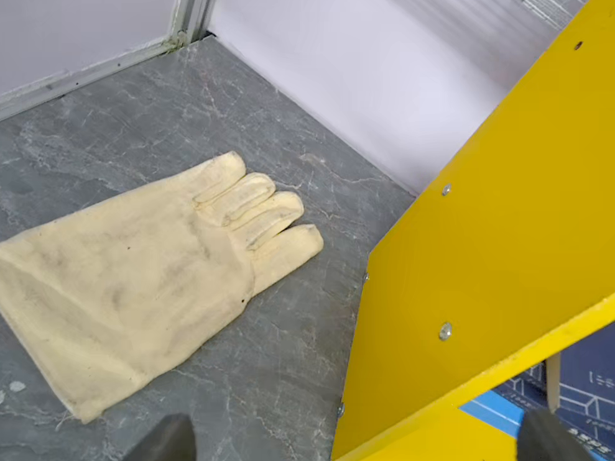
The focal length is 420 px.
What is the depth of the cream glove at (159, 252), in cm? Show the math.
Physical span: about 22.9 cm
Opposite edges: (21, 342), (272, 180)
Apparent span = sqrt((272 - 21)^2 + (342 - 180)^2) = 299 px
Depth = focal length * physical span / apparent span = 420 * 22.9 / 299 = 32.2 cm
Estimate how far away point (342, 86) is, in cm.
56.3
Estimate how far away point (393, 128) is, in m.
0.570
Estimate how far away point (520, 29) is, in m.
0.463
